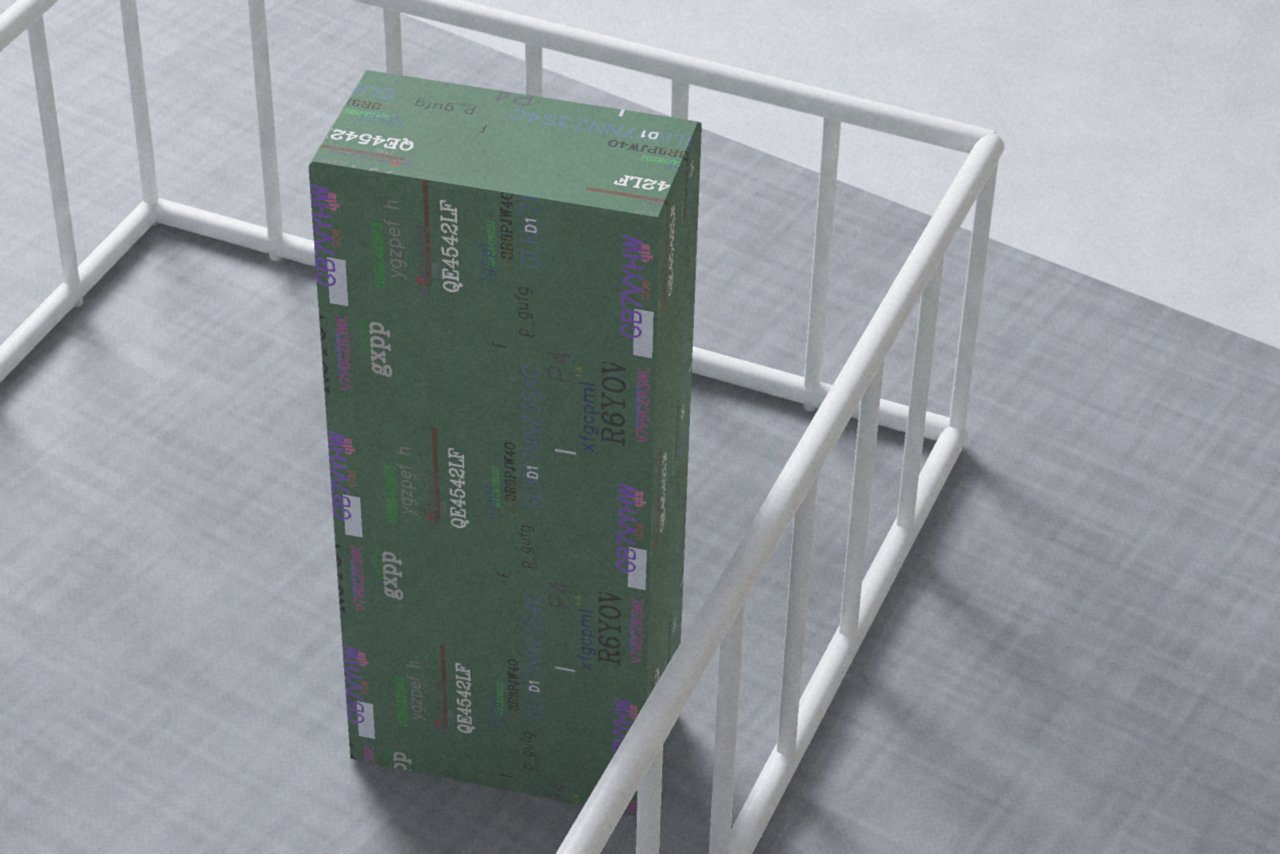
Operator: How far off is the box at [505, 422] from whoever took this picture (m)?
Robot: 0.630 meters
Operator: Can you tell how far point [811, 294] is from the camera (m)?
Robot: 0.806 meters
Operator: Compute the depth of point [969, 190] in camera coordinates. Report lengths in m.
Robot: 0.729 meters
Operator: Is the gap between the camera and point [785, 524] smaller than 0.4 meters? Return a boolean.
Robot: false
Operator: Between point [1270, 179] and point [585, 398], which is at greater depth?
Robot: point [1270, 179]
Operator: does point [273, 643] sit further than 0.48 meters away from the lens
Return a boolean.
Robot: true
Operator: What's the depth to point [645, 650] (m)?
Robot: 0.666 meters
